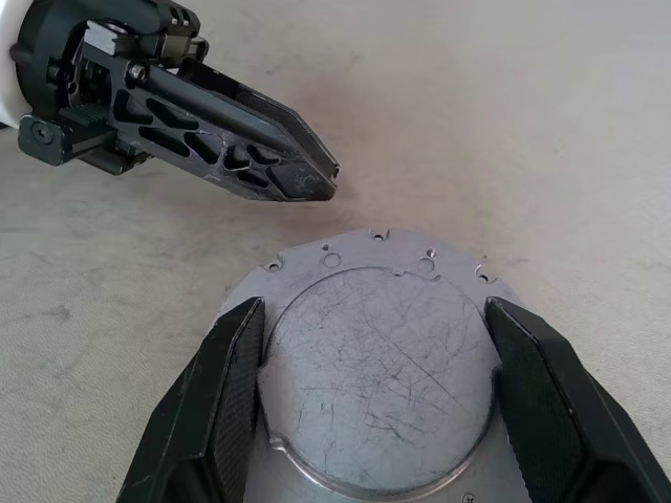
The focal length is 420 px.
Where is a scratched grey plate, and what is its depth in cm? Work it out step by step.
Location: (383, 358)
Opposite edges: (260, 374), (498, 363)
Size in the image = √((498 − 260)² + (374 − 363)²) = 238 px
Real size ≈ 5.5 cm
Depth = focal length × real size ÷ size in the image = 420 × 5.5 ÷ 238 = 9.7 cm
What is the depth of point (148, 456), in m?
0.063
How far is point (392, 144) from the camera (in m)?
0.186
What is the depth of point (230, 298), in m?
0.111
